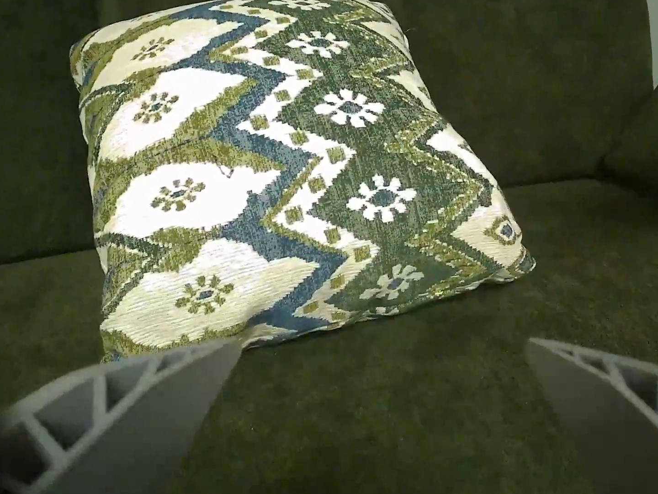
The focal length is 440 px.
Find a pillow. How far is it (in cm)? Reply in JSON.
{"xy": [284, 189], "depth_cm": 34.8}
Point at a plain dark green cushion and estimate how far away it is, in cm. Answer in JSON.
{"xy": [527, 31], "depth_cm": 72.2}
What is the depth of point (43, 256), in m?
0.539
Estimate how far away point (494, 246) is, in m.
0.417
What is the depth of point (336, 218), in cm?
35.6
